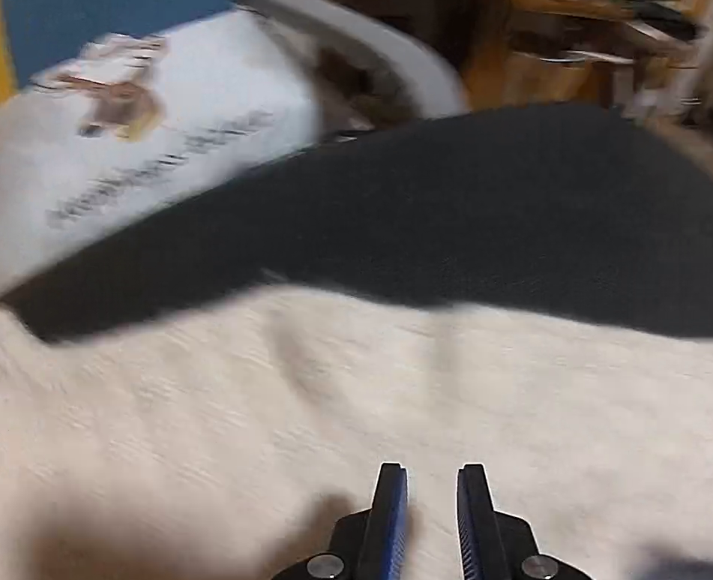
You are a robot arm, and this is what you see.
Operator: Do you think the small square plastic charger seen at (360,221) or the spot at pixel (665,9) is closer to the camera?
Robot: The camera can't see the small square plastic charger from here.
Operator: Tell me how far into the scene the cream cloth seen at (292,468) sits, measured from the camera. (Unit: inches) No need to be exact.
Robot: roughly 6 inches
